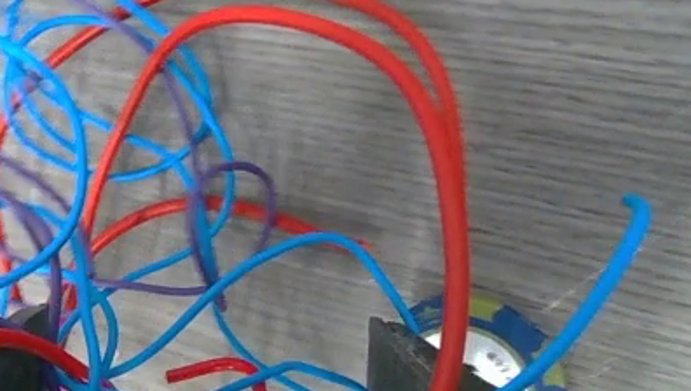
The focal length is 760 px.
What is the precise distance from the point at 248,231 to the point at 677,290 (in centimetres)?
8.9

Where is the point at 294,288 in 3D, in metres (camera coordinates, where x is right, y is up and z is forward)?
(-0.012, -0.022, 0.176)

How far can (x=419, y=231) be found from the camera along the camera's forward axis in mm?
163

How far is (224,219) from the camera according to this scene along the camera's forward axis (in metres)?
0.18

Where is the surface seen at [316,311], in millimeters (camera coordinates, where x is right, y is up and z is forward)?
(-7, -27, 175)

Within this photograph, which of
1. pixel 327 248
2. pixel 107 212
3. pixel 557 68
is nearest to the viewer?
pixel 557 68

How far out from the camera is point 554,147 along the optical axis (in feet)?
0.49

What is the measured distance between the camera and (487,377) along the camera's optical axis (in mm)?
161

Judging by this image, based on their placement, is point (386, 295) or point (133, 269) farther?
point (133, 269)

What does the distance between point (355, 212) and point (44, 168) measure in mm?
89

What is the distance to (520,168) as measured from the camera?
0.15 meters

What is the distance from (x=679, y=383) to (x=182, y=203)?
11.1cm

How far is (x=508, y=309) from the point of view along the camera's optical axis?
158 millimetres

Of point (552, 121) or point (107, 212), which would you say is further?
point (107, 212)

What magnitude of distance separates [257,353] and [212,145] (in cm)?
5.2

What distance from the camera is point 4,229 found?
20.6 cm

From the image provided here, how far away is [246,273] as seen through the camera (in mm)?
180

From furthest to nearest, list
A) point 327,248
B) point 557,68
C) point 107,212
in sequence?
point 107,212 > point 327,248 > point 557,68

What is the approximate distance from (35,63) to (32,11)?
24 millimetres

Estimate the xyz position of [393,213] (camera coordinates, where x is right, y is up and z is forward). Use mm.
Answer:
(10, -4, 165)

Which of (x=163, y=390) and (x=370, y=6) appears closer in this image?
(x=370, y=6)

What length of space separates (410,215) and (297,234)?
0.03 meters

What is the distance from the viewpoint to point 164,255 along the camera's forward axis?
0.19m
